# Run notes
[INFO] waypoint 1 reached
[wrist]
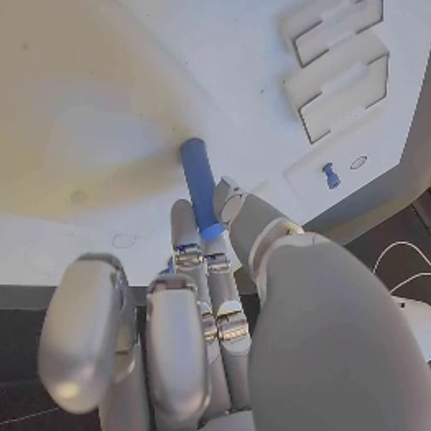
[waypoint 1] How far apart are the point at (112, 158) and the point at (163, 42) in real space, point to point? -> Around 6.7 cm.
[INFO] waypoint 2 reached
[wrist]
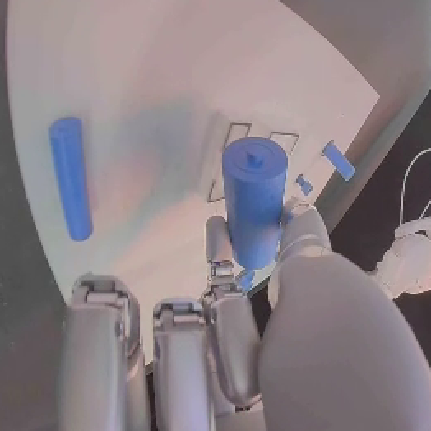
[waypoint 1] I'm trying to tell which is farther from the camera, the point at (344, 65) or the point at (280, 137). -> The point at (280, 137) sits farther back.
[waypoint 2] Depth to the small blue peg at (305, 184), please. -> It's about 24.8 cm away.
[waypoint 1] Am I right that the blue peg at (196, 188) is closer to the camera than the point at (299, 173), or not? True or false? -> true
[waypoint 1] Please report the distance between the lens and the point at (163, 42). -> Estimated at 9.8 cm.
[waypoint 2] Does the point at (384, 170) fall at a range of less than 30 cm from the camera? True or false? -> false
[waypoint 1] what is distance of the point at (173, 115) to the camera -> Roughly 13.2 cm.
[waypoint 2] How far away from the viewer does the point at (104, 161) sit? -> The camera is 11.4 cm from the point at (104, 161).
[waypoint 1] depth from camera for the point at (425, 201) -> That's 54.3 cm.
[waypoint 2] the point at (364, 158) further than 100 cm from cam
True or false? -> false
